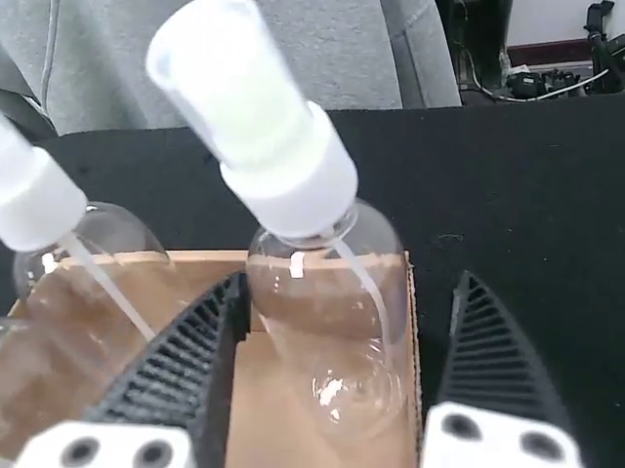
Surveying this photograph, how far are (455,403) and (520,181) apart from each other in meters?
0.176

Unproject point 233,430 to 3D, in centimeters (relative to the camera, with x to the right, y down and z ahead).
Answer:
(-3.0, 8.2, 18.0)

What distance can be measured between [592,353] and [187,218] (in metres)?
0.219

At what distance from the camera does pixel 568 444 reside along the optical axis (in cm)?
7.5

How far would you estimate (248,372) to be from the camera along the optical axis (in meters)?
0.195

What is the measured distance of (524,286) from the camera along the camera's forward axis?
0.191 metres

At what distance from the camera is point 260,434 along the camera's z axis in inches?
6.94

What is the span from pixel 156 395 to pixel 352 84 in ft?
1.149

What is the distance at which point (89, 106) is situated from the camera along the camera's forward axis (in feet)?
1.474

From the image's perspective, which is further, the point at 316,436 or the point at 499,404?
the point at 316,436

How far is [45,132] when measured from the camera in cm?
49.8

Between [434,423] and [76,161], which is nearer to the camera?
[434,423]

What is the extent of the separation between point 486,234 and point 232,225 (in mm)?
141

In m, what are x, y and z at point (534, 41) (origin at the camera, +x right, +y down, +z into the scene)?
(0.612, -0.505, 1.197)

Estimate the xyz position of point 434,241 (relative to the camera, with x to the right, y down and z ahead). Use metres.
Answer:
(0.063, 0.006, 0.218)

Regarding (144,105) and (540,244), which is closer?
(540,244)

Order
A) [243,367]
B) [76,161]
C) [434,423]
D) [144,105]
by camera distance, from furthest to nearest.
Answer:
[144,105] > [76,161] > [243,367] > [434,423]

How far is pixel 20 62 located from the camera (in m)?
0.429

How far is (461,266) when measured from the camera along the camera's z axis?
0.672ft

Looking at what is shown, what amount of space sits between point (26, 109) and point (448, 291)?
1.591 feet

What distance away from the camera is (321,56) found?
0.386 m

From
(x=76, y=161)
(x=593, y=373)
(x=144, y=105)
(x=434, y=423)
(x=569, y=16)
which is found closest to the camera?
(x=434, y=423)

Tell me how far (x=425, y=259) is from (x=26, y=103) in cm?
46.3
